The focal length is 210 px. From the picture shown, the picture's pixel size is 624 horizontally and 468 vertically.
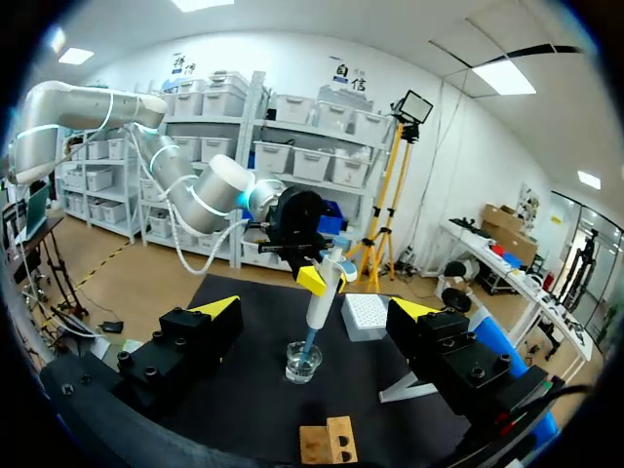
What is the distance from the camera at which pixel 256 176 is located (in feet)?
1.428

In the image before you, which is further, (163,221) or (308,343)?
(163,221)

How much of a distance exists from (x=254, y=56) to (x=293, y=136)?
3.646 feet

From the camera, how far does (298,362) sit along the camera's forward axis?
316mm

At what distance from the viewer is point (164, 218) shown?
1739 millimetres

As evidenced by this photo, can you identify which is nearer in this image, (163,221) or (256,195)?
(256,195)

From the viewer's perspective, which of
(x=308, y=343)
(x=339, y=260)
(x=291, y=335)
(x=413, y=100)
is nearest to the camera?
(x=339, y=260)

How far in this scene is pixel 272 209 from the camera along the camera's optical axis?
35.9 centimetres

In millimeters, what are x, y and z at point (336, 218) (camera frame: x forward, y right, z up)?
(1684, 170, 71)

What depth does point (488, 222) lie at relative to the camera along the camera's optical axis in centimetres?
231.5

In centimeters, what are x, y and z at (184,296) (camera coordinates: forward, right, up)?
(133.4, -104.8, -55.3)

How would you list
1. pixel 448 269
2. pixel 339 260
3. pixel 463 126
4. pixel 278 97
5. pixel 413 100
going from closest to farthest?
pixel 339 260
pixel 413 100
pixel 278 97
pixel 448 269
pixel 463 126

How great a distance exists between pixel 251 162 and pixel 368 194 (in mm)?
1023

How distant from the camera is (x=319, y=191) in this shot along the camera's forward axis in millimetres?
2202

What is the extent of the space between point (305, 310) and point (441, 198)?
2.492 metres

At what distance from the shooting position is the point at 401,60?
1.675 m

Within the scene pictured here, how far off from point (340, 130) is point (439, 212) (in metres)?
1.757

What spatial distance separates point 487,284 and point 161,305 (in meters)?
3.897

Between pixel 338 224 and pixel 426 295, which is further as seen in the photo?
pixel 426 295

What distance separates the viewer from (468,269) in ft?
7.039

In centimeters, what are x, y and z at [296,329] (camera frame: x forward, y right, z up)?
(48.4, -4.9, -26.2)

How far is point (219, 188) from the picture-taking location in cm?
35.3

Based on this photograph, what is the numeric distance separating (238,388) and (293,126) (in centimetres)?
159.4
